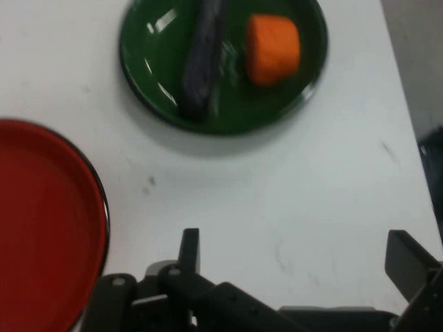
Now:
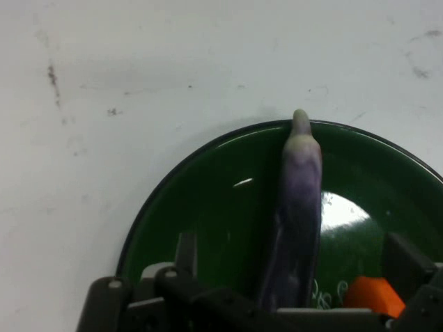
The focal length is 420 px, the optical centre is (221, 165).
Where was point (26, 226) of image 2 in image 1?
[62, 35]
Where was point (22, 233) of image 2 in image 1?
[60, 38]
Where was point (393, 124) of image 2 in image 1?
out of view
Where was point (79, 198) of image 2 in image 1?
[90, 19]
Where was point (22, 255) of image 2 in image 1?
[62, 48]
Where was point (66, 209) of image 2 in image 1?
[84, 25]
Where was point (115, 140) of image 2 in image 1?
out of view
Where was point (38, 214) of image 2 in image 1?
[68, 28]
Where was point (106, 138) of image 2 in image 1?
out of view
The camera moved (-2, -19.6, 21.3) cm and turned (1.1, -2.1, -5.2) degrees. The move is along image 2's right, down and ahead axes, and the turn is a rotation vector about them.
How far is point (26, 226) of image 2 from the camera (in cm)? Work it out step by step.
Same point in image 1: (62, 35)
Lens distortion: small
With the camera's turn undone = (62, 35) rotated by (-1.1, 2.1, 5.2) degrees = (92, 32)
Disparity in y = 32 − 226 = -194 px
Pixels from centre = 32 − 165 = -133 px
Depth = (focal length × move down − pixels from centre × move ahead) ÷ disparity = (420 × (-19.6) − (-133) × 21.3) ÷ (-194) = (-8232 − (-2832.9)) ÷ (-194) = -5399.1 ÷ (-194) = 27.8 cm
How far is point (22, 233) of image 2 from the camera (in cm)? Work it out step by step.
Same point in image 1: (60, 38)
Lens distortion: small
With the camera's turn undone = (60, 38) rotated by (-1.1, 2.1, 5.2) degrees = (90, 35)
Disparity in y = 35 − 233 = -198 px
Pixels from centre = 35 − 165 = -130 px
Depth = (focal length × move down − pixels from centre × move ahead) ÷ disparity = (420 × (-19.6) − (-130) × 21.3) ÷ (-198) = (-8232 − (-2769)) ÷ (-198) = -5463 ÷ (-198) = 27.6 cm
